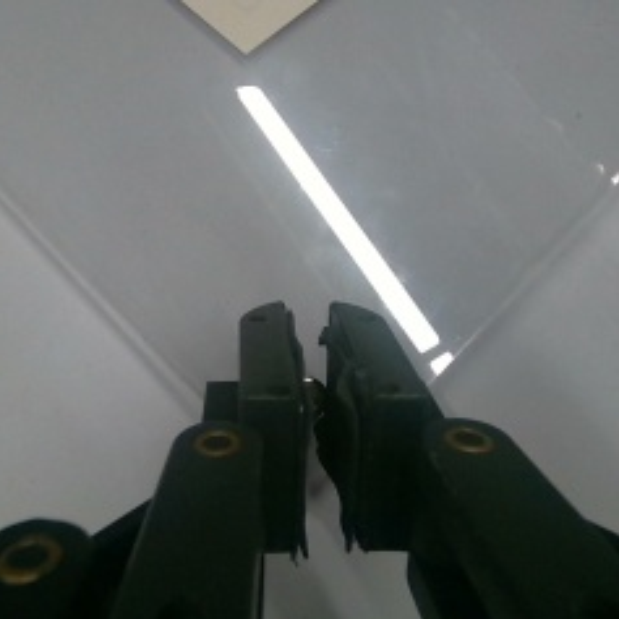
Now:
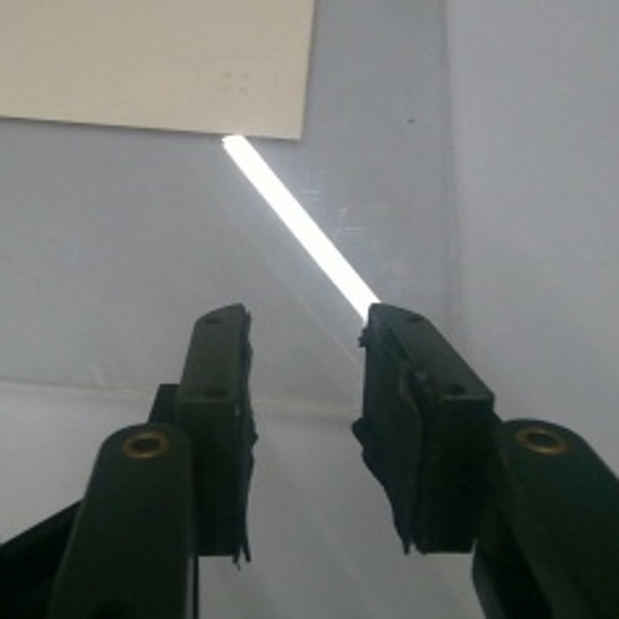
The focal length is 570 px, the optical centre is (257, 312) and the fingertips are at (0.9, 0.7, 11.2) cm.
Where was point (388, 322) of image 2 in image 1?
[343, 321]
